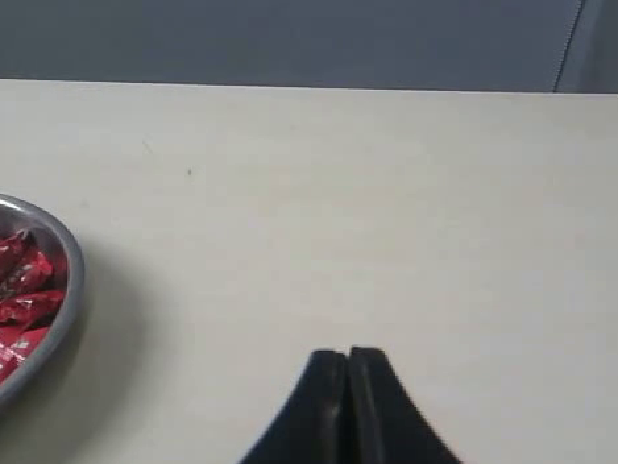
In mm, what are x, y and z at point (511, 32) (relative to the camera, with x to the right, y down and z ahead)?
(297, -293, 934)

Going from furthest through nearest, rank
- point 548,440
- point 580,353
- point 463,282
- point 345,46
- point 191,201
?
point 345,46 > point 191,201 > point 463,282 > point 580,353 > point 548,440

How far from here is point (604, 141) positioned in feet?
1.922

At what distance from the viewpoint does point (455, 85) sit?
38.43 inches

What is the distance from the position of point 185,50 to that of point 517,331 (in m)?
0.693

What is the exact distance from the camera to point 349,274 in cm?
42.6

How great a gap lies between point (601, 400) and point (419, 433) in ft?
0.983

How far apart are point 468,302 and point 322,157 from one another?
20.4 centimetres

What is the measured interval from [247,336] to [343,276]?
0.264 ft

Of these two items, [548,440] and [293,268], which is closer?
[548,440]

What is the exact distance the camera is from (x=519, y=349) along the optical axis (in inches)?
14.64

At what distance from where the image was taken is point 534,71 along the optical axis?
0.975m

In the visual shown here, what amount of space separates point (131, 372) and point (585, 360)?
253mm

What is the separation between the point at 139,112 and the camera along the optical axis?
614 millimetres

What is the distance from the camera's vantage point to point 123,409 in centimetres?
33.7

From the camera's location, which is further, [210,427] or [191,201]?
[191,201]

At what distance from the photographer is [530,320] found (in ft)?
1.284

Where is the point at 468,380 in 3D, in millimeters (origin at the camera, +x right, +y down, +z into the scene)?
(87, 81, 353)

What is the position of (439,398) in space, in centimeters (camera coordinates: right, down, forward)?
(6.9, 8.8, 34.2)

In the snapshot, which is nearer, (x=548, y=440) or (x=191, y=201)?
(x=548, y=440)

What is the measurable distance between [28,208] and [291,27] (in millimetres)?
587

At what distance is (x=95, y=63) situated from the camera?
0.927 metres

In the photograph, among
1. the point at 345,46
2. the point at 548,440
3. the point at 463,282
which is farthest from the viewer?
the point at 345,46
